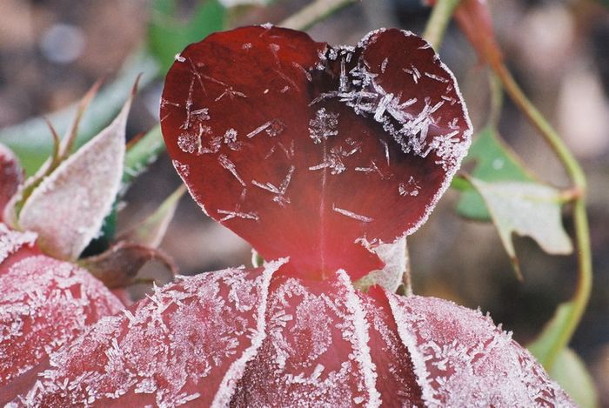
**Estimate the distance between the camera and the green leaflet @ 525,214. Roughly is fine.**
I'd estimate 5 inches.

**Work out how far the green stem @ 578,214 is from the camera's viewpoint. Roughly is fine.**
5 inches from the camera.

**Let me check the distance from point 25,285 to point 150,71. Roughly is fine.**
That's roughly 3 inches.

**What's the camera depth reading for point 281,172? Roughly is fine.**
3 inches.

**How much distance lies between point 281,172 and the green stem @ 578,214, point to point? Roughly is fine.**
Just about 2 inches.

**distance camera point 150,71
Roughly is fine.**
Close to 7 inches.

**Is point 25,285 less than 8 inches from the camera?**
yes

